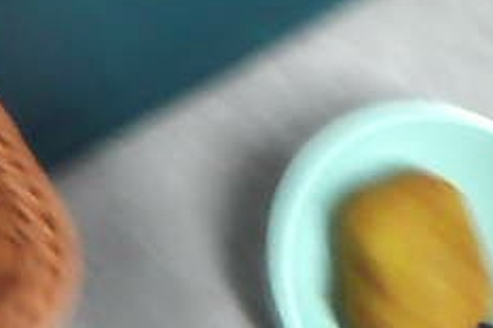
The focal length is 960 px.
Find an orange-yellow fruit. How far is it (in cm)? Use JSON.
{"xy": [415, 288], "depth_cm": 33.2}
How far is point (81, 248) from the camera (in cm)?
35.3
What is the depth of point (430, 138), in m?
0.359
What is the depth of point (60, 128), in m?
0.365
